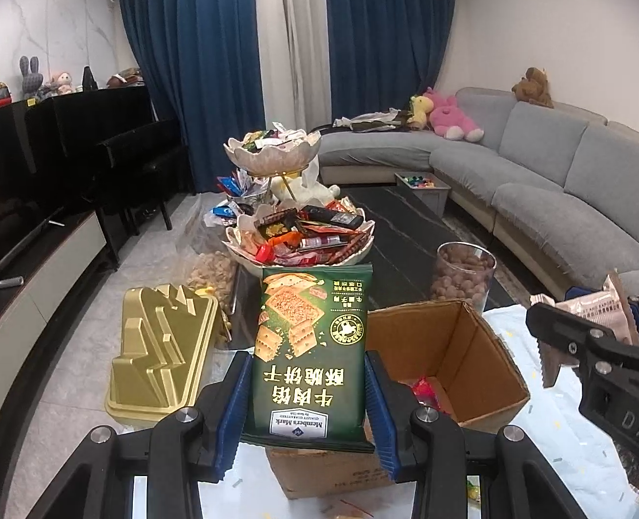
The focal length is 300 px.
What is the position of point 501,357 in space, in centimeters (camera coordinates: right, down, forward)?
(18.3, 9.4, 24.8)

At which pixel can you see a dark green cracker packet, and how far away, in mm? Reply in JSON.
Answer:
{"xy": [310, 356], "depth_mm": 111}

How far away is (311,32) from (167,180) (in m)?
1.697

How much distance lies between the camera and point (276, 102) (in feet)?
7.249

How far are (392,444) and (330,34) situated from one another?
2.777m

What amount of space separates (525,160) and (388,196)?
1.275m

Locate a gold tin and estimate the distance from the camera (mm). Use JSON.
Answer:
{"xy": [163, 351], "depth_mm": 286}

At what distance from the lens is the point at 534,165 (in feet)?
4.768

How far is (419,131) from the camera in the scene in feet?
7.174

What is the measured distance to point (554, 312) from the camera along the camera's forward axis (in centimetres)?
10.9

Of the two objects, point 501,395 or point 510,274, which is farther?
point 510,274

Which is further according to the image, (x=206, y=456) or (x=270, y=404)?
(x=270, y=404)

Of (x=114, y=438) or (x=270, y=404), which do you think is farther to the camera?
(x=270, y=404)

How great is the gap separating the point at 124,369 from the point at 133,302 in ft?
0.244

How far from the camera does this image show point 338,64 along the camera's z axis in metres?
2.179

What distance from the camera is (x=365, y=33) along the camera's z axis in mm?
2009

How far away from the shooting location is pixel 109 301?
1229 millimetres

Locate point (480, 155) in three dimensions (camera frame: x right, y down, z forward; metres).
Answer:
(1.003, -0.664, 1.600)

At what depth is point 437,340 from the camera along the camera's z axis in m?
0.344
